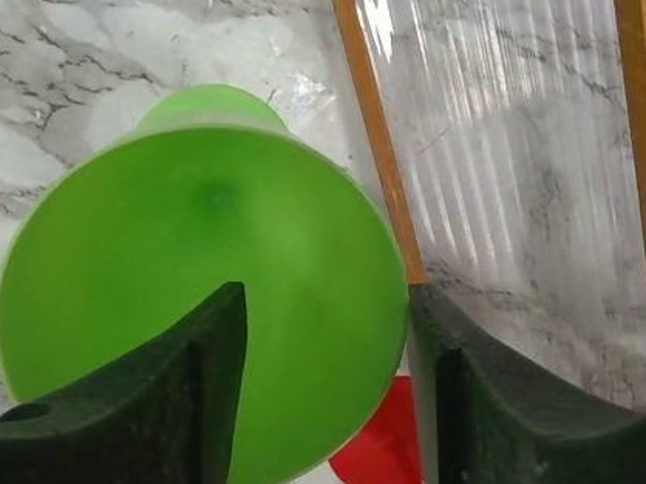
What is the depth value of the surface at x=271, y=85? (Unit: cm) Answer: I'd say 27.3 cm.
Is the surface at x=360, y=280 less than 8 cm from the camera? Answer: No
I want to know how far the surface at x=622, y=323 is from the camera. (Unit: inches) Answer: Roughly 13.7 in.
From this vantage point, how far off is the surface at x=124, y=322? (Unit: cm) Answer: 14.8 cm or so.
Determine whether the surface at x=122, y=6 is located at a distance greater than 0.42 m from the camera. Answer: No
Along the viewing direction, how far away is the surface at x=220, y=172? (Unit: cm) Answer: The camera is 14.0 cm from the surface at x=220, y=172.
